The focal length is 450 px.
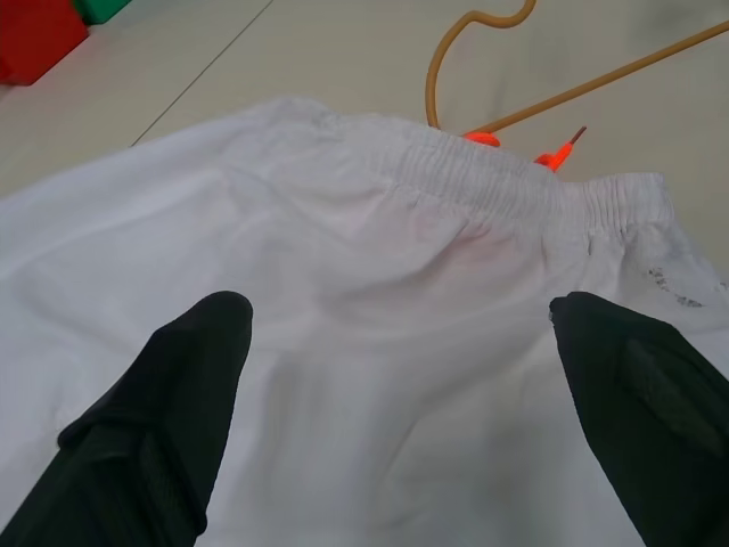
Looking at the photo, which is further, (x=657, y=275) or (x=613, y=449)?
(x=657, y=275)

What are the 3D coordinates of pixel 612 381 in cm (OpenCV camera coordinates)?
(4.2, 1.8, 7.5)

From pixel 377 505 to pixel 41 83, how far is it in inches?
20.01

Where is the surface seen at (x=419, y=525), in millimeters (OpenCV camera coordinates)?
(20, 88, 156)

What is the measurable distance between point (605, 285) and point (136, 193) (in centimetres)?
26.8

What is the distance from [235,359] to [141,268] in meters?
0.191

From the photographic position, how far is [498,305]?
19.6 cm

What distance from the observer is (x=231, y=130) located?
0.964 feet

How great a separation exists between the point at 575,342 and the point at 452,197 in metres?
0.145

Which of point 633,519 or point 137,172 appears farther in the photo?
point 137,172

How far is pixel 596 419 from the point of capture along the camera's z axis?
8.1 centimetres

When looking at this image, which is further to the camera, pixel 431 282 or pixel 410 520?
pixel 431 282

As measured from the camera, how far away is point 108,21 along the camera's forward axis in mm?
502

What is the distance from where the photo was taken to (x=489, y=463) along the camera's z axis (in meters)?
0.161

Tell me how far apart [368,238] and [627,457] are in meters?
0.167

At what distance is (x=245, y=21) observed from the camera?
1.390 ft

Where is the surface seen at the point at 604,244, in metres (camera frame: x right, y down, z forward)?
(0.107, -0.015, 0.197)

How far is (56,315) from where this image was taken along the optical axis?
0.804 feet

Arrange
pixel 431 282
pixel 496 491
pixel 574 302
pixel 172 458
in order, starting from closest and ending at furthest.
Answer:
pixel 172 458 < pixel 574 302 < pixel 496 491 < pixel 431 282

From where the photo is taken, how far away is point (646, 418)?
0.067 m

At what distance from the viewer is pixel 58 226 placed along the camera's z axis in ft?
0.928

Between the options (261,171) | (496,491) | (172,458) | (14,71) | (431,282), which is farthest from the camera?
(14,71)

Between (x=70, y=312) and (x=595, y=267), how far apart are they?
26.9 cm
